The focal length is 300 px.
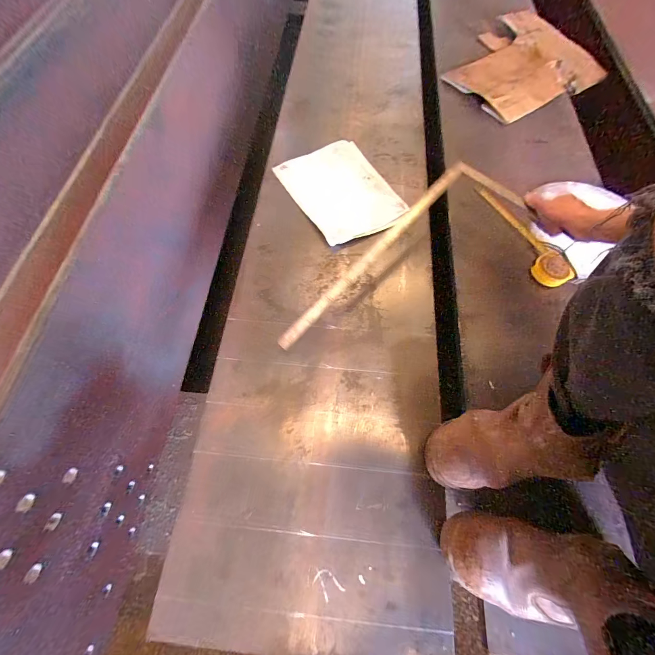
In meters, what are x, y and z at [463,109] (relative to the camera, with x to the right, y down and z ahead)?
(0.377, -0.605, 0.825)

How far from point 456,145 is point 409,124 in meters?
0.143

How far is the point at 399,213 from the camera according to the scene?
0.682m

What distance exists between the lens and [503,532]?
393 millimetres

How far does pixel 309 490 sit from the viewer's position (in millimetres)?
462

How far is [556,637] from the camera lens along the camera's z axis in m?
0.394

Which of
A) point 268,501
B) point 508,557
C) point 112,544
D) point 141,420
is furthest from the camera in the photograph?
point 141,420

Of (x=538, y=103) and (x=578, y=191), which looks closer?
(x=578, y=191)

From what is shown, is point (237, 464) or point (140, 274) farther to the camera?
point (140, 274)

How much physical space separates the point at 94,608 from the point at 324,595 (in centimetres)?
58.3

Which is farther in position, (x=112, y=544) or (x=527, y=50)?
(x=527, y=50)

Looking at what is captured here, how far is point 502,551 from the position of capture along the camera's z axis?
1.258ft

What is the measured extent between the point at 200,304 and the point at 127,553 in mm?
672

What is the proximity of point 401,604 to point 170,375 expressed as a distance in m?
0.793

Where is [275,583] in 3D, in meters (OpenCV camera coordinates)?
(-0.072, 0.355, 0.413)

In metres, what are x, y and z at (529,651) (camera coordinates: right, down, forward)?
(0.263, 0.422, 0.388)

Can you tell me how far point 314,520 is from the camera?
1.461 feet

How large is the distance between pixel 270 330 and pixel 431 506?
1.289 ft

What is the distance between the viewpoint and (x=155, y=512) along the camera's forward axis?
30.35 inches

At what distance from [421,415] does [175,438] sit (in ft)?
2.309

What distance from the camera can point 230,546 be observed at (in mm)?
433

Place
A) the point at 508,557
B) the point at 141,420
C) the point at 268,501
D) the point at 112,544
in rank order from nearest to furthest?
the point at 508,557 < the point at 268,501 < the point at 112,544 < the point at 141,420

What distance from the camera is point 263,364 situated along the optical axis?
1.782 ft
